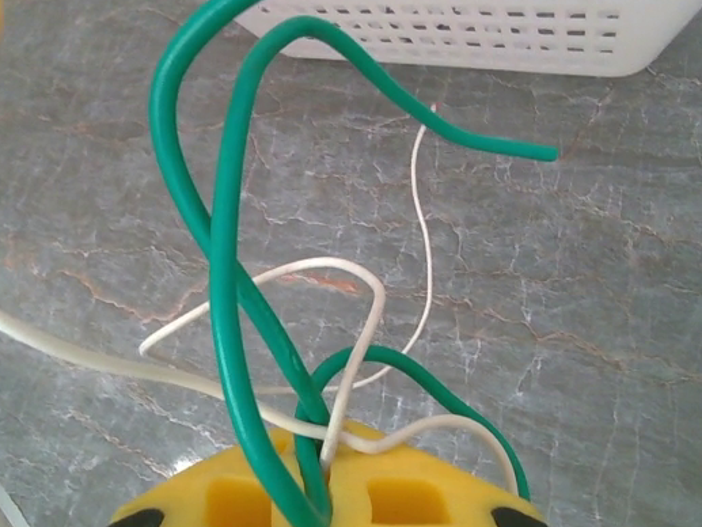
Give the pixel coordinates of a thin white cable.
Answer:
[364, 270]

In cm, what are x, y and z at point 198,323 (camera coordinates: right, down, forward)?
(-7.9, 3.1, 27.1)

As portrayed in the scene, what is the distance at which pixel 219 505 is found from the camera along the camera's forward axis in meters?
0.071

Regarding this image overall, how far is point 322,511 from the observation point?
0.065m

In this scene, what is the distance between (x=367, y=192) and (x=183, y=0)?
21.5cm

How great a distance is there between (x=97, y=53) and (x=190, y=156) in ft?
0.461

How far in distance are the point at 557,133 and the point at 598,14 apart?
2.61 inches

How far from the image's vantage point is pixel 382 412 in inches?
8.98

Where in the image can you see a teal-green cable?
(230, 174)

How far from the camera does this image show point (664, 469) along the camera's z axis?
19.2cm

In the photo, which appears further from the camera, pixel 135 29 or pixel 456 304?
pixel 135 29

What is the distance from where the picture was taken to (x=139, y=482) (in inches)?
9.96

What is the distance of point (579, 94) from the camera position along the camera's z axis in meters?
0.245

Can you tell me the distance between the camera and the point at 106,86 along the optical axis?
356mm

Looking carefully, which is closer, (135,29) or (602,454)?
(602,454)

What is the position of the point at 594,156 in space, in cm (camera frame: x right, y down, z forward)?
(10.5, -4.6, 23.4)

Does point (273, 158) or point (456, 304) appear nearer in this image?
point (456, 304)

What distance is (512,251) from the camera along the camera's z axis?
0.762ft

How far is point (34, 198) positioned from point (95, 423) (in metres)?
0.165
